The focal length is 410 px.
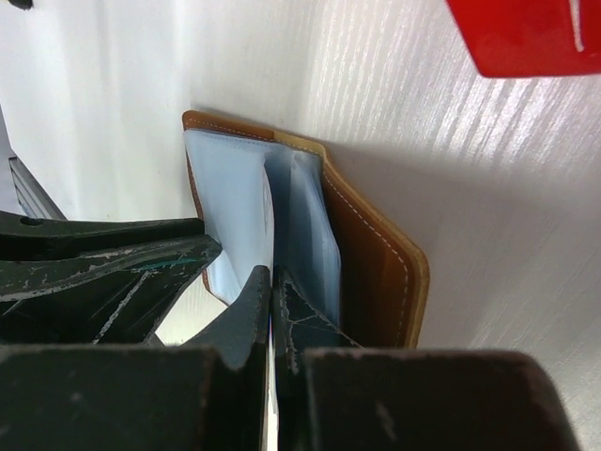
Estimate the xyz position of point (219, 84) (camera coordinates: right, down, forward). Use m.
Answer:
(-0.035, -0.061, 0.173)

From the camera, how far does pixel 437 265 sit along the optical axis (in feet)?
0.411

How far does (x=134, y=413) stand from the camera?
0.030 m

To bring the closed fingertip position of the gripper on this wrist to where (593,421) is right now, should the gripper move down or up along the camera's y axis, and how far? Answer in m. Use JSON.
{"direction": "down", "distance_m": 0.033}

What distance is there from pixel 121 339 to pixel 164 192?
0.091 meters

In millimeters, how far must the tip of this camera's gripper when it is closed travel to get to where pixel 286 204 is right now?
26

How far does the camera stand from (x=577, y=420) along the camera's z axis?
0.360ft

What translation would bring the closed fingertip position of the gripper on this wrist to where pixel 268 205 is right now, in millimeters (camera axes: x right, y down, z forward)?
(-1, -25, 1)

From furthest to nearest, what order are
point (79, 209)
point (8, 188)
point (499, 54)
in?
1. point (8, 188)
2. point (79, 209)
3. point (499, 54)

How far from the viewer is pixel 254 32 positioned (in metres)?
0.149

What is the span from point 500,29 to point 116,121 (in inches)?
9.96

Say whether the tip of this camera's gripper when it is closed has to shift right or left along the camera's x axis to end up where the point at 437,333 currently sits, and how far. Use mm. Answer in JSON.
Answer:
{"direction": "right", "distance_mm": 54}

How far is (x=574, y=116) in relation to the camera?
91 millimetres

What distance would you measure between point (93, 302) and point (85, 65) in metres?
0.184

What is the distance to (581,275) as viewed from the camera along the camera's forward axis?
9.9 cm

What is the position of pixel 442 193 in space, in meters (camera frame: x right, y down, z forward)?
(0.040, -0.009, 0.117)

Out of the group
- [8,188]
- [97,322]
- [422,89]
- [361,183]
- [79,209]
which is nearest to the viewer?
[422,89]

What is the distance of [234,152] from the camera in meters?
0.162

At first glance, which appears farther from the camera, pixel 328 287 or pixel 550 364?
pixel 328 287

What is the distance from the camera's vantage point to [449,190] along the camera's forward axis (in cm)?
11.5

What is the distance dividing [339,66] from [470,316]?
0.281ft

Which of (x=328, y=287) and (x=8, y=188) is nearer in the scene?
(x=328, y=287)

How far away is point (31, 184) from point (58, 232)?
1.425ft

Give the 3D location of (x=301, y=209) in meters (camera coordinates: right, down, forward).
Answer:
(0.000, -0.006, 0.145)

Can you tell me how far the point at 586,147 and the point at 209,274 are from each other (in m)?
0.176

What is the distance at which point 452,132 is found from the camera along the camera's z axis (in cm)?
11.0
